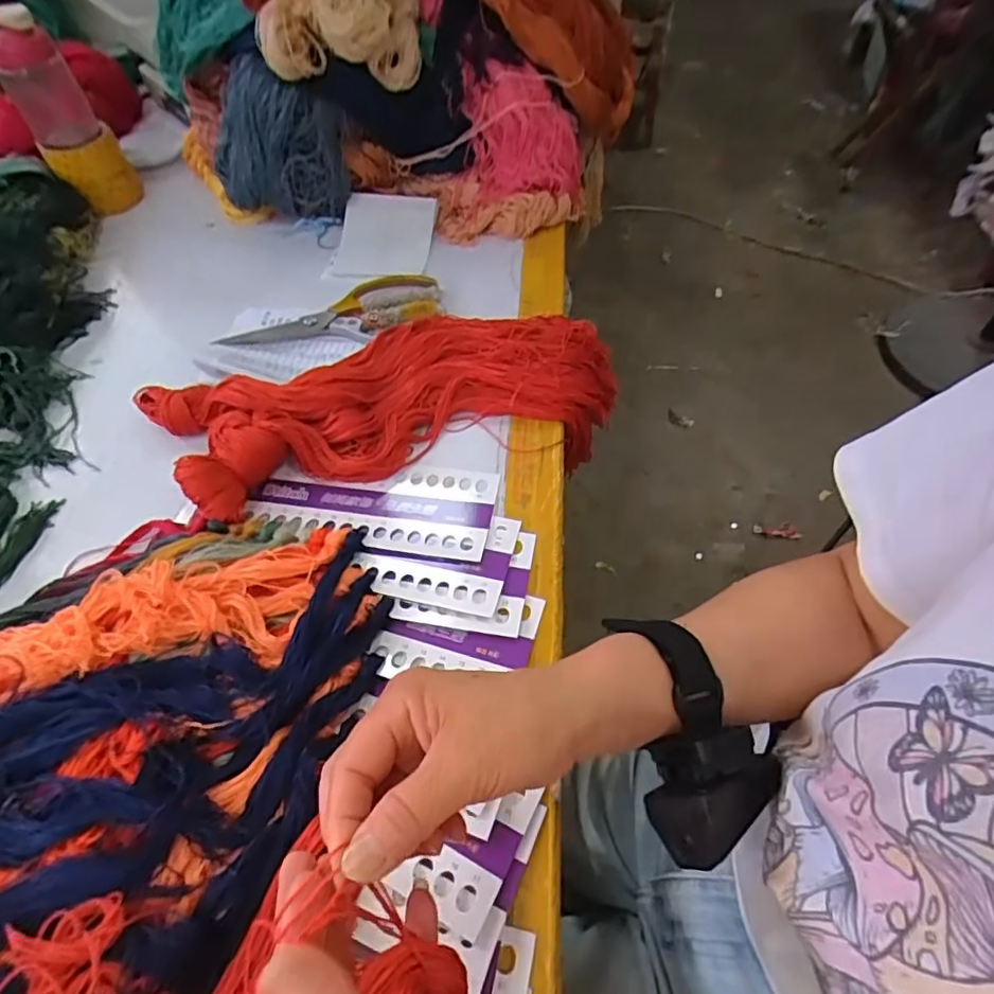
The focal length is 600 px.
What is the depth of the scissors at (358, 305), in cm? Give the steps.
Edges: (226, 346), (434, 279)
Actual size parallel to the image plane ~ 21.7 cm
Apparent size = sqrt((434 - 226)**2 + (346 - 279)**2) = 219 px
Distance = focal length * actual size / apparent size = 600 * 21.7 / 219 = 59.5 cm
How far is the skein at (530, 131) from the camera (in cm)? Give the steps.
Edges: (495, 60), (495, 200)
Actual size parallel to the image plane ~ 16.0 cm
Apparent size = 200 - 60 = 140 px
Distance = focal length * actual size / apparent size = 600 * 16.0 / 140 = 68.6 cm
